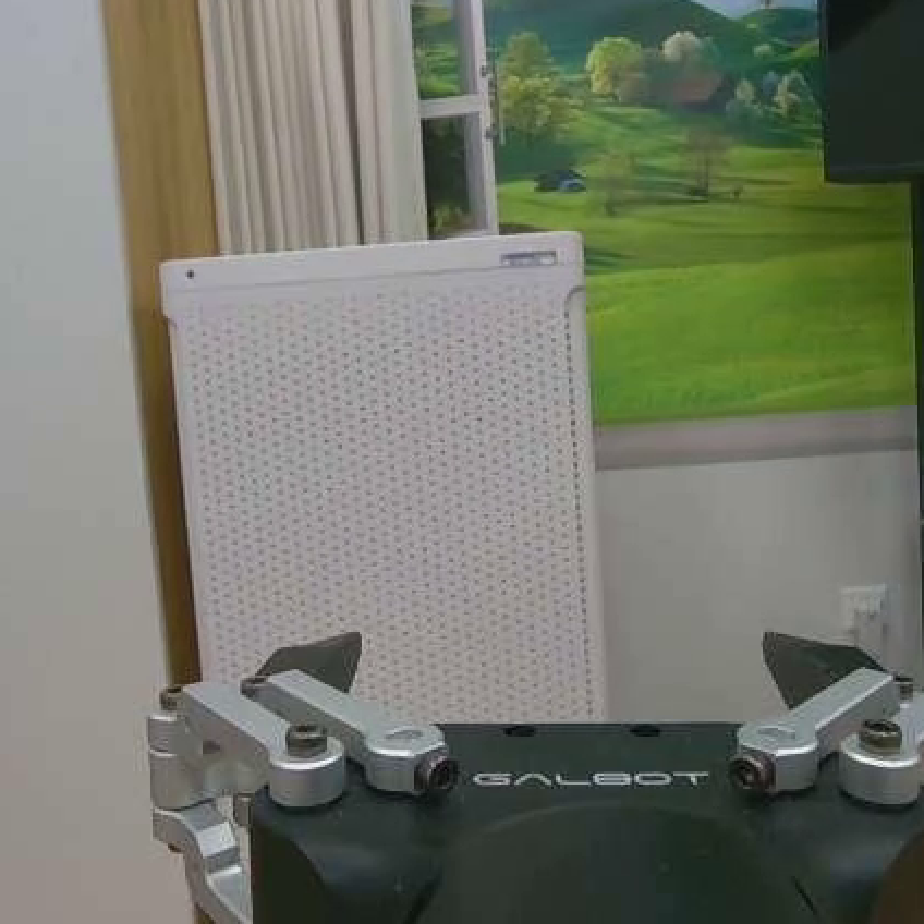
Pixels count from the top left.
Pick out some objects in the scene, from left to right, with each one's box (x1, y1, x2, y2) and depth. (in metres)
white perforated panel: [163, 238, 604, 721], 1.129 m
white wall socket: [841, 584, 889, 667], 1.631 m

